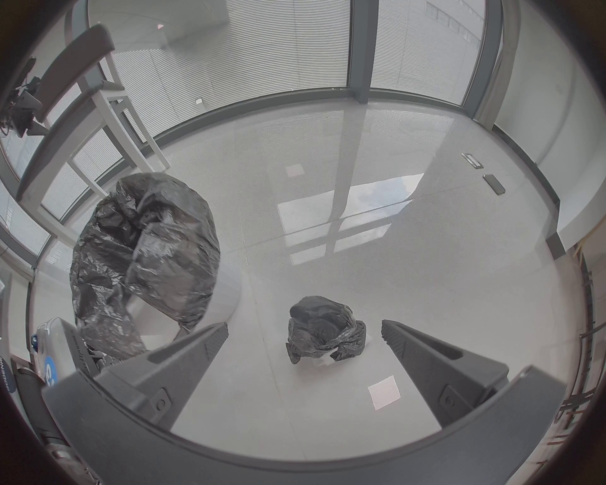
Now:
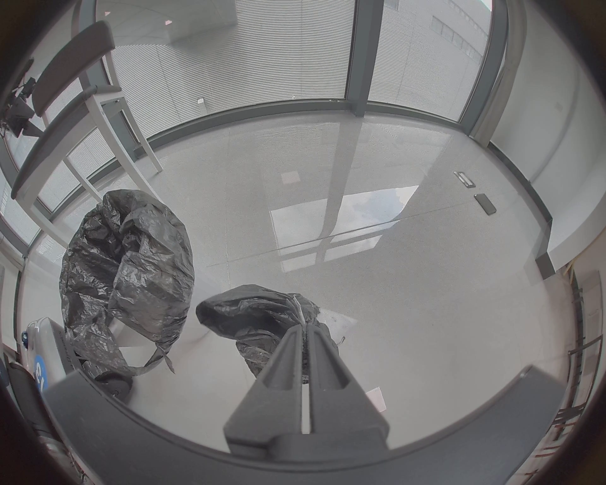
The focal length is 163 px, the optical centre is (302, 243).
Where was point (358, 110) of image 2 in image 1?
[361, 97]
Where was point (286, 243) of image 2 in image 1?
[295, 229]
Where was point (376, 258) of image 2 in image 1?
[387, 244]
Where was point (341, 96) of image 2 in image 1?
[343, 84]
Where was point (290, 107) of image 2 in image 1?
[292, 98]
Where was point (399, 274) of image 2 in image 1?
[410, 259]
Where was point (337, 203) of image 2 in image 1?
[345, 192]
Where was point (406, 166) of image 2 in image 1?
[412, 153]
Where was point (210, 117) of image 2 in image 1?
[211, 113]
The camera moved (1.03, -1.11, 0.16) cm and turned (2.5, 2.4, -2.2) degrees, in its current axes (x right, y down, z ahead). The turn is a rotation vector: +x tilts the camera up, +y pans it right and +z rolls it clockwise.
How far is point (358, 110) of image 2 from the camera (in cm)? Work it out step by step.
Match in image 1: (361, 97)
Lens distortion: too large to triangulate
Depth: about 83.0 cm
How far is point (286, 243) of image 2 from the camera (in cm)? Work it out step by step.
Match in image 1: (295, 229)
Lens distortion: small
Corrected for the turn = (295, 229) rotated by (-2.5, -2.4, 2.2) degrees = (289, 236)
Disparity in y = 236 - 243 = -7 px, too small to triangulate
Depth: about 40.5 cm
